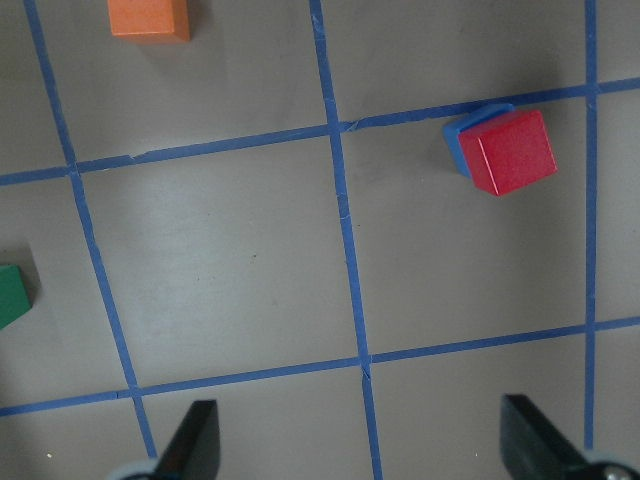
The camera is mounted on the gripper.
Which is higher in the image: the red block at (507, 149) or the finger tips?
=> the red block at (507, 149)
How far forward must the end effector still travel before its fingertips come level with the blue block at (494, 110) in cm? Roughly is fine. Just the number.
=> 24
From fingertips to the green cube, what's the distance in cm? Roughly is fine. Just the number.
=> 42
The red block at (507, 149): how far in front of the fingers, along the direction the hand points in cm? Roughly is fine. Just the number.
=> 20
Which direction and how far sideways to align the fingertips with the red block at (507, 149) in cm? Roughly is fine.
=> right 12
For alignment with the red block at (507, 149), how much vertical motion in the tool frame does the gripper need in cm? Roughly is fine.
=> up 10
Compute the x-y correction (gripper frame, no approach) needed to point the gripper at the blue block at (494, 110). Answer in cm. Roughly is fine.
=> right 13; up 14
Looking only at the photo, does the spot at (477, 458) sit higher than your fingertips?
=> no
